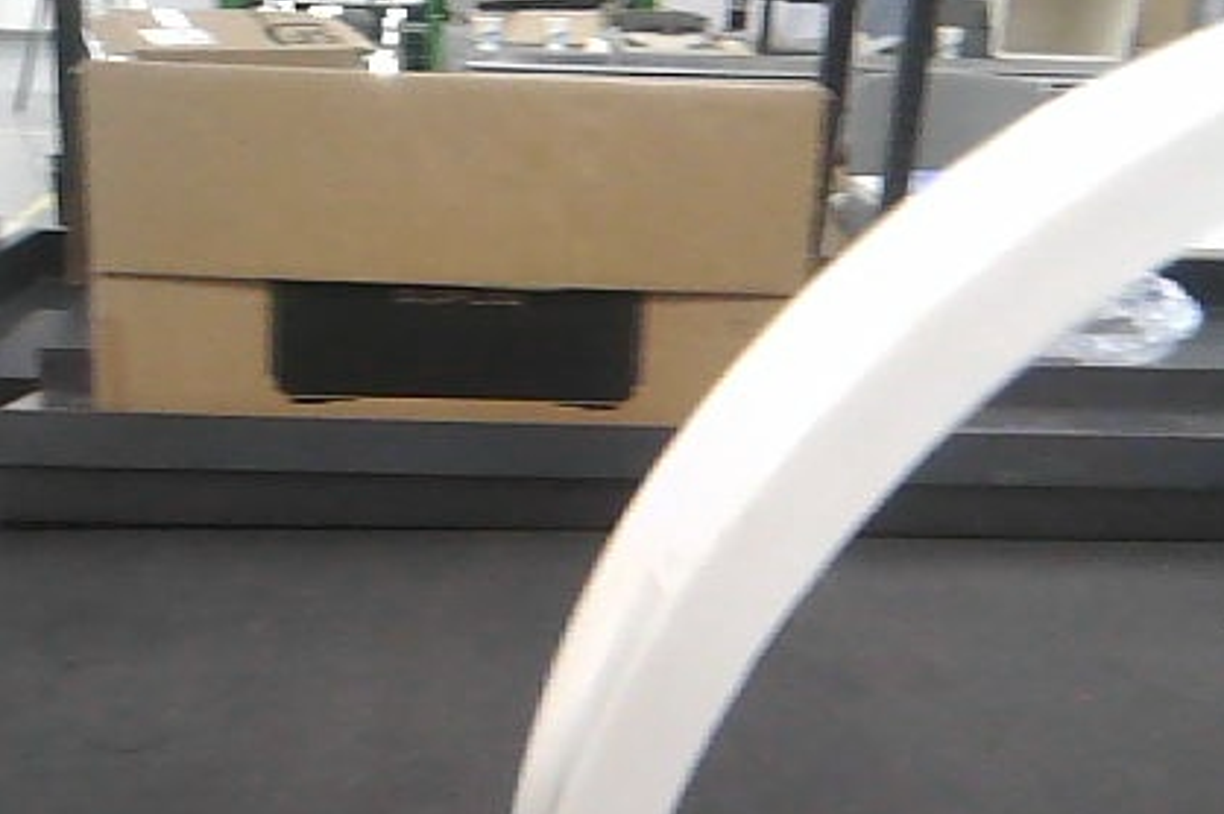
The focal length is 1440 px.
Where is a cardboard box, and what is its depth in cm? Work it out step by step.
Pixel: (367, 247)
Edge pixels: (93, 236), (807, 257)
Apparent size = √((807 - 93)² + (257 - 236)²) = 714 px
Physical size ≈ 45.4 cm
Depth = focal length · physical size / apparent size = 1440 · 45.4 / 714 = 91.6 cm
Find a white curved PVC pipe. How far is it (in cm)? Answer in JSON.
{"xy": [1102, 183], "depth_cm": 8.1}
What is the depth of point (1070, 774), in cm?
72.3
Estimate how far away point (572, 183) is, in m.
0.914
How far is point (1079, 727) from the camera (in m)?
0.766
